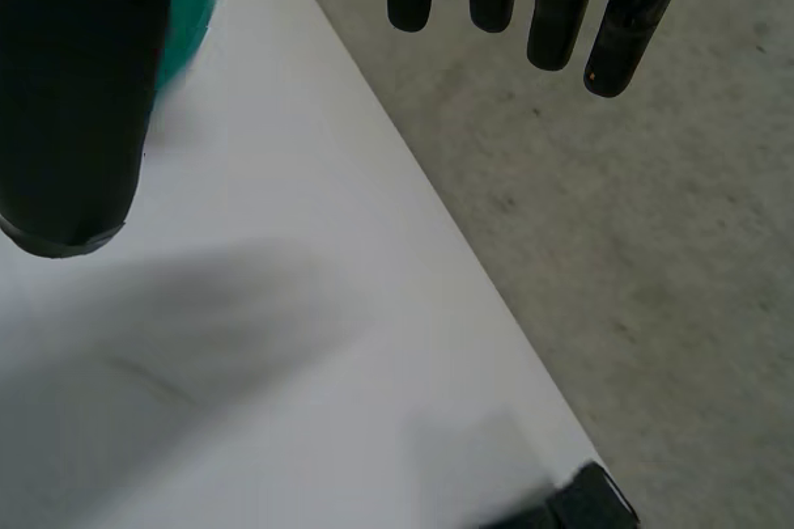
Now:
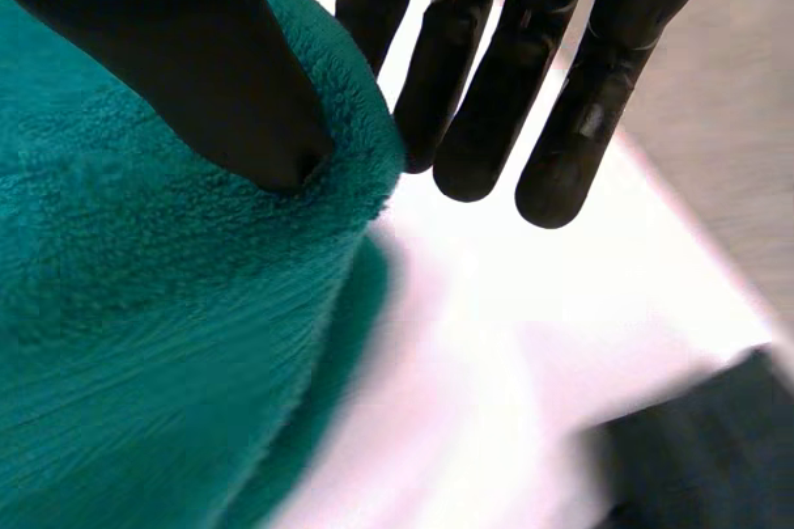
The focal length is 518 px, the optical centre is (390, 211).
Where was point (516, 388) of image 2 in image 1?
[399, 495]
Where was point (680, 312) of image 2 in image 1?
[524, 430]
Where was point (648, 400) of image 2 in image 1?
[501, 511]
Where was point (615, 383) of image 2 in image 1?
[477, 493]
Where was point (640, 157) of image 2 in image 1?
[494, 288]
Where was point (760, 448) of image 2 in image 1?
out of view
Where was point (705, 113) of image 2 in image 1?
[547, 258]
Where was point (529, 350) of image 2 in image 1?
[410, 458]
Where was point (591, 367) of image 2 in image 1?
[459, 477]
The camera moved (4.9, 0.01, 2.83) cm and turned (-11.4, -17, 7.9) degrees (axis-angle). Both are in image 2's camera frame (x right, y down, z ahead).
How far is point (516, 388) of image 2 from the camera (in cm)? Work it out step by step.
Same point in image 1: (399, 495)
Lens distortion: small
Corrected for the turn = (399, 495) rotated by (11.4, 17, -7.9) degrees = (583, 370)
Disparity in x = 583 − 516 = 67 px
Pixels from centre = 583 − 390 = 193 px
Depth = (focal length × move right − pixels from centre × move ahead) ÷ disparity = (518 × 4.9 − 193 × 2.83) ÷ 67 = (2538.2 − 546.19) ÷ 67 = 1992.01 ÷ 67 = 29.7 cm
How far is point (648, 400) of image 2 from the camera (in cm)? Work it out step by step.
Same point in image 1: (501, 511)
Lens distortion: small
Corrected for the turn = (501, 511) rotated by (11.4, 17, -7.9) degrees = (696, 384)
Disparity in x = 696 − 648 = 48 px
Pixels from centre = 696 − 390 = 306 px
Depth = (focal length × move right − pixels from centre × move ahead) ÷ disparity = (518 × 4.9 − 306 × 2.83) ÷ 48 = (2538.2 − 865.98) ÷ 48 = 1672.22 ÷ 48 = 34.8 cm
